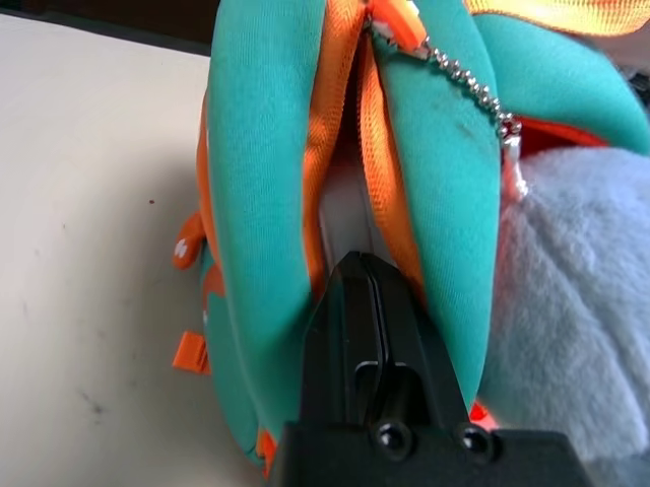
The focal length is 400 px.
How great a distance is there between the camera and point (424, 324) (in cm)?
9.3

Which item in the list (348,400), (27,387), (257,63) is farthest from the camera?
(27,387)

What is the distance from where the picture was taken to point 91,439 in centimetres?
20.8

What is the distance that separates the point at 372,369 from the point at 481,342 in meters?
0.033

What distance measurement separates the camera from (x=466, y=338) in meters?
0.095

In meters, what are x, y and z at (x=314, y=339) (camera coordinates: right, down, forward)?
(-0.002, 0.021, 0.089)

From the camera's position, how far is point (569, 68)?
11.2 cm

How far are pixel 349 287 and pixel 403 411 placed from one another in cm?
3.2

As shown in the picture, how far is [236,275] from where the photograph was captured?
0.343 ft

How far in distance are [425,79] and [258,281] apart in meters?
0.066

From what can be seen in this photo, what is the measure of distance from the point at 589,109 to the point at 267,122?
90 millimetres

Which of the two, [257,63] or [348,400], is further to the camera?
[257,63]

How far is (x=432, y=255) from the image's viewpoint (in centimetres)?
9.5

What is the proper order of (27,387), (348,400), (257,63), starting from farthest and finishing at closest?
(27,387)
(257,63)
(348,400)

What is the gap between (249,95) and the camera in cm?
10.6

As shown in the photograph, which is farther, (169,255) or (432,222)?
(169,255)

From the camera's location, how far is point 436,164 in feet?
0.309

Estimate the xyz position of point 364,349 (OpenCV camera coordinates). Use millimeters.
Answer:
(8, 21, 83)

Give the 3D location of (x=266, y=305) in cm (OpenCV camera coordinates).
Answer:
(-1.5, 1.6, 10.6)

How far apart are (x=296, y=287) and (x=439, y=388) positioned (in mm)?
46

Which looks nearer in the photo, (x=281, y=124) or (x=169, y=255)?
(x=281, y=124)

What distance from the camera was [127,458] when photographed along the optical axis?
20.8 centimetres

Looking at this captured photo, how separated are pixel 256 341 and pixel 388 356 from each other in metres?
0.041
